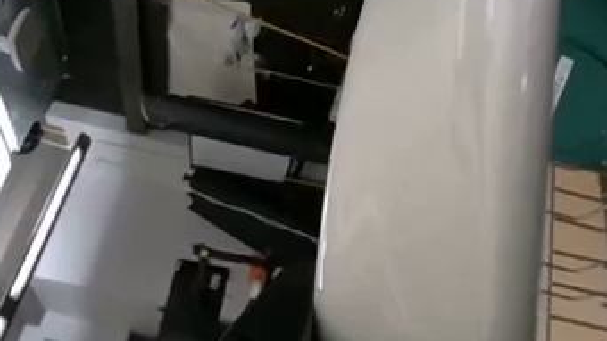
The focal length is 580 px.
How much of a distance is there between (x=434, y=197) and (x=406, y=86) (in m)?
0.016

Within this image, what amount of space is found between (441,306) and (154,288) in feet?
15.235

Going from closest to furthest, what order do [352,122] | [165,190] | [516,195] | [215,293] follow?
[516,195], [352,122], [215,293], [165,190]

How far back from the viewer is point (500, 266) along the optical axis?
6.3cm

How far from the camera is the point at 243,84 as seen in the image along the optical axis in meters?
5.072

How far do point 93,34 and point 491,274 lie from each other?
16.075 feet

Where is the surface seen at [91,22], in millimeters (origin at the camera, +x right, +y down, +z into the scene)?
(-1629, -1137, 4463)

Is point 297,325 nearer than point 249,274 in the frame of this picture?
Yes

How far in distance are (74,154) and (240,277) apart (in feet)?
6.567

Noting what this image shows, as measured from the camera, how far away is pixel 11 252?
4.094 meters

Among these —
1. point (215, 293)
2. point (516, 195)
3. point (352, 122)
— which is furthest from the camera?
point (215, 293)

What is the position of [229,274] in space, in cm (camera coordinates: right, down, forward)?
(-45.6, 63.8, 353.7)

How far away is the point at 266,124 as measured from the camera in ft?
8.198

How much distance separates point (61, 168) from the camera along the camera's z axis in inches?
179.75

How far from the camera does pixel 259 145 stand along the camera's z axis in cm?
252.9

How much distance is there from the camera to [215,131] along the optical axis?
248.7 centimetres

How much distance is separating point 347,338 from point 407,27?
1.66 inches

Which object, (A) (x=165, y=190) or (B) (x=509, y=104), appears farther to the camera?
(A) (x=165, y=190)

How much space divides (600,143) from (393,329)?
590 mm

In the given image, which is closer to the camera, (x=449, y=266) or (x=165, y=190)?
(x=449, y=266)

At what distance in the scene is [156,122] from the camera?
2.462 m

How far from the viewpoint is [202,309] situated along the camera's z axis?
343.7cm

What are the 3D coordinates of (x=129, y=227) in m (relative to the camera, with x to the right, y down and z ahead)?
(-1.401, 0.462, 4.632)
